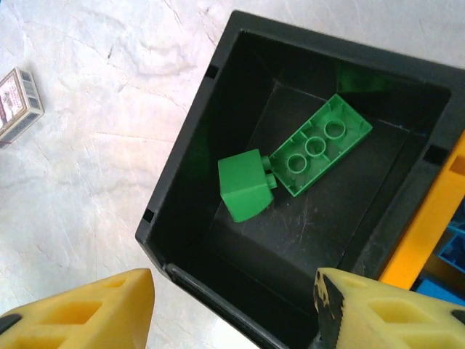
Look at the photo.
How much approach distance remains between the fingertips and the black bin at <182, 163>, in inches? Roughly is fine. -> 3 in
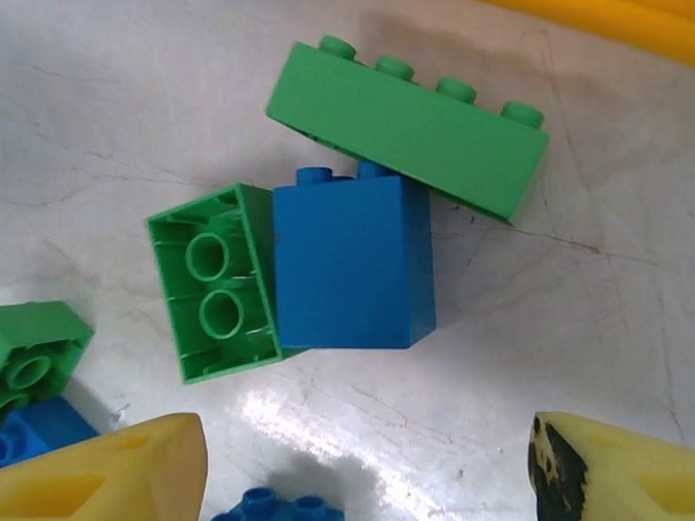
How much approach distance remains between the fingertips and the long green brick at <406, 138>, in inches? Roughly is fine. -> 2 in
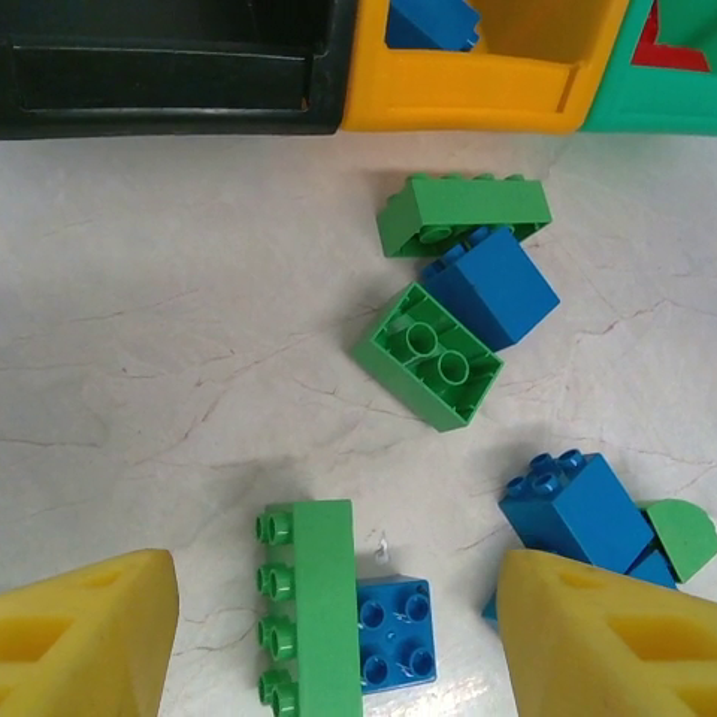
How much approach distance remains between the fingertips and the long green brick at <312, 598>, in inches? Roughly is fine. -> 2 in
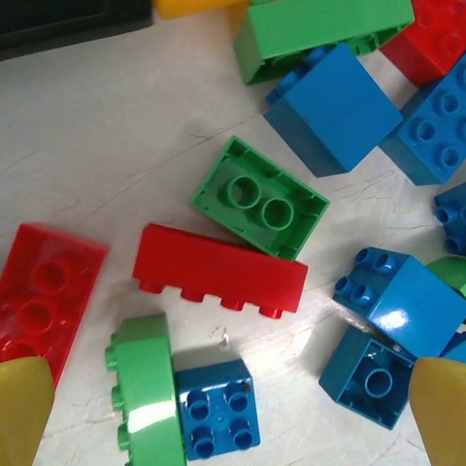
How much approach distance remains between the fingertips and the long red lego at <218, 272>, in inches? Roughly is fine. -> 2 in
